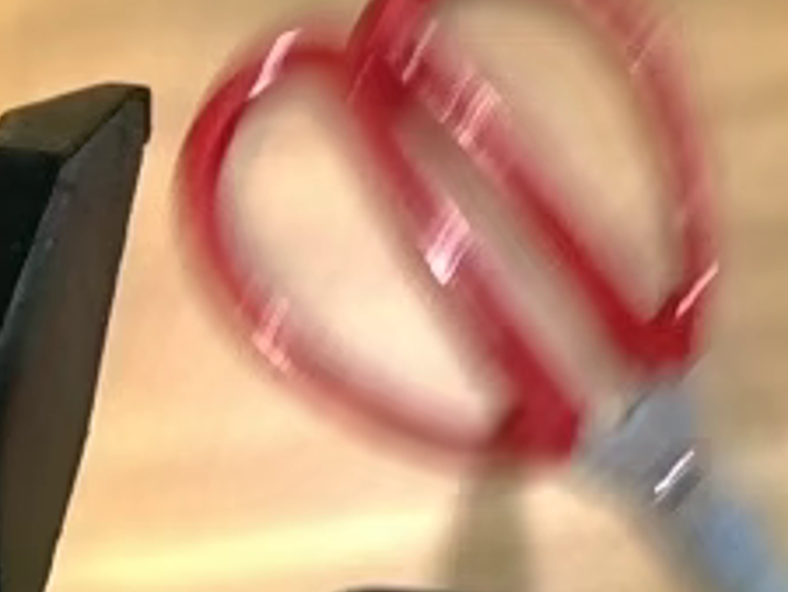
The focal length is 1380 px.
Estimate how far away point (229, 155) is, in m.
0.224
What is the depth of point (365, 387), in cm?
21.5
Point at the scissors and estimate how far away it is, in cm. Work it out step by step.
Position in the image: (394, 68)
Opposite edges: (283, 377), (715, 271)
Span in pixels = √((715 - 283)² + (377 - 271)²) = 445 px
Actual span ≈ 7.2 cm
Depth = focal length × actual span / span in pixels = 1380 × 7.2 / 445 = 22.3 cm
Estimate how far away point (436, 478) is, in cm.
21.3
